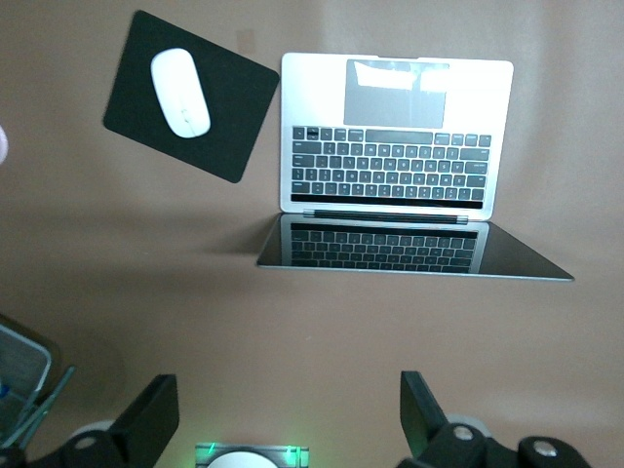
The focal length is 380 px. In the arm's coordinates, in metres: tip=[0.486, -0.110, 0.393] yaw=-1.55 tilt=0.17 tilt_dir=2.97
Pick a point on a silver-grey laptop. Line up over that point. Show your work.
Silver-grey laptop: pixel (393, 140)
Where the gripper would land: (316, 211)
Gap right in the picture ≈ 0.107 m
Gap up in the picture ≈ 0.097 m
Picture right, in the arm's axes = (cos(yaw), sin(yaw)) = (cos(-1.55), sin(-1.55)) = (0.021, -1.000)
Picture up, in the arm's axes = (-sin(yaw), cos(yaw)) = (1.000, 0.021)
Move = gap right × picture right + gap up × picture up = 0.107 × (0.021, -1.000) + 0.097 × (1.000, 0.021) = (0.099, -0.105) m
Target = tip + move = (0.486, -0.110) + (0.099, -0.105) = (0.585, -0.215) m
Distance to move = √(0.099² + (-0.105)²) = 0.144 m
Lined up to begin with (within 0.02 m)? 0.144 ≥ 0.02, so no
